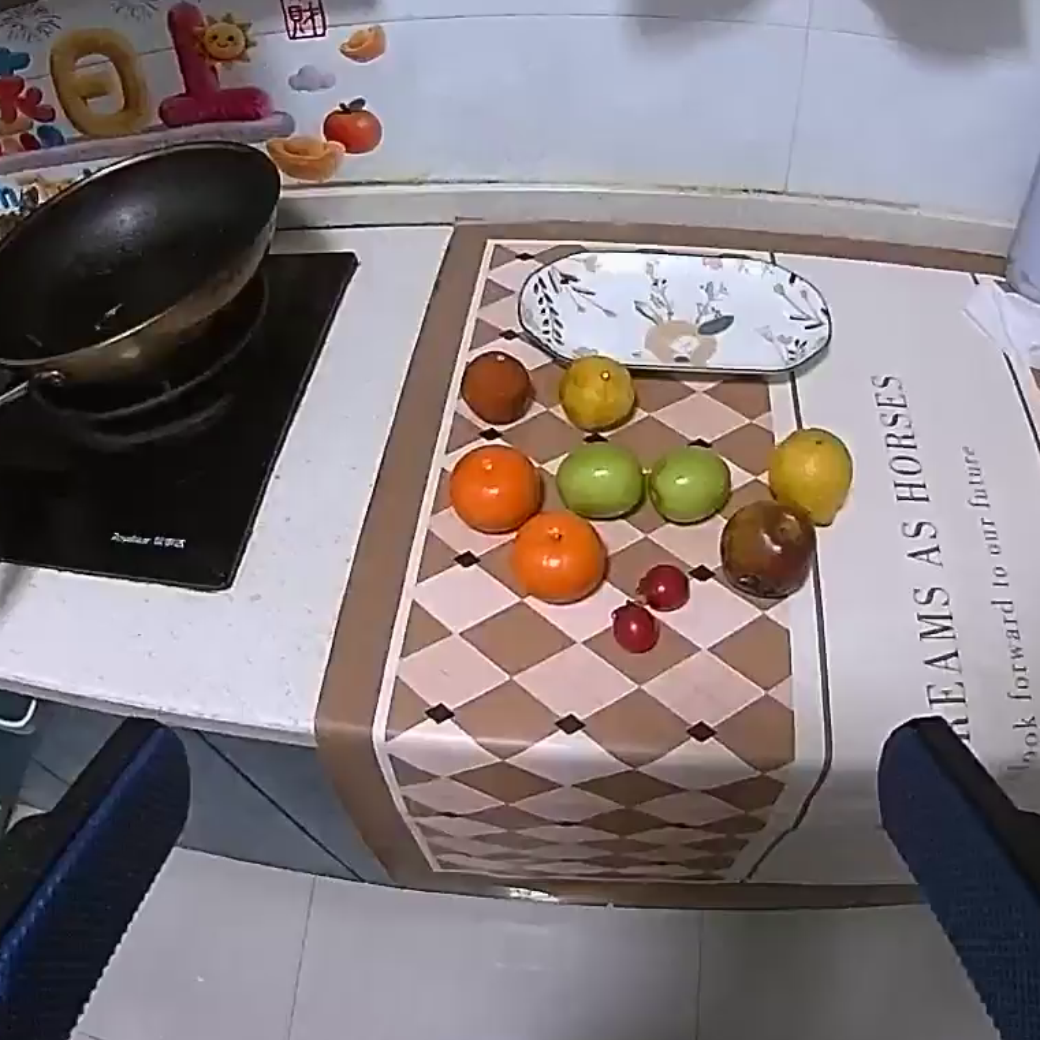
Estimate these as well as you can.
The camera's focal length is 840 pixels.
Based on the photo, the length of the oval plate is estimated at 28.8 centimetres.
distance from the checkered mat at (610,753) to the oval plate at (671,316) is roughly 40.8 centimetres
